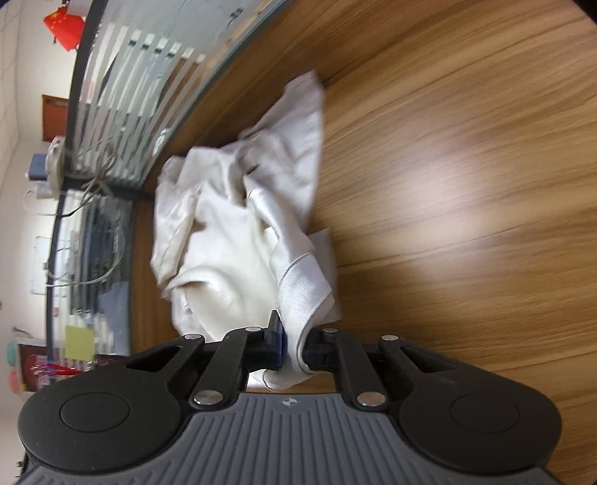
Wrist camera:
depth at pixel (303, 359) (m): 0.094
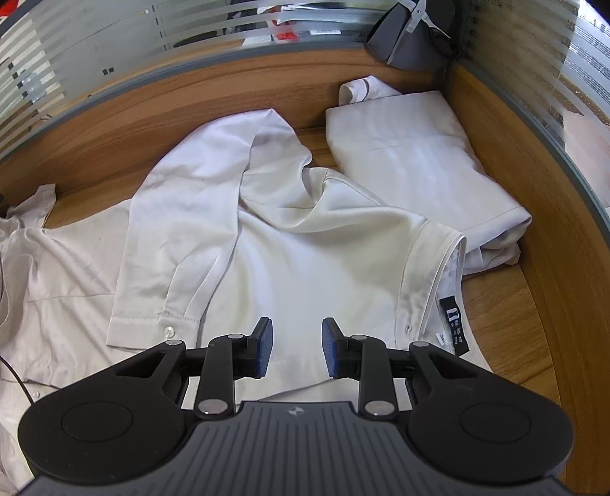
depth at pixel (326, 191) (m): 0.278
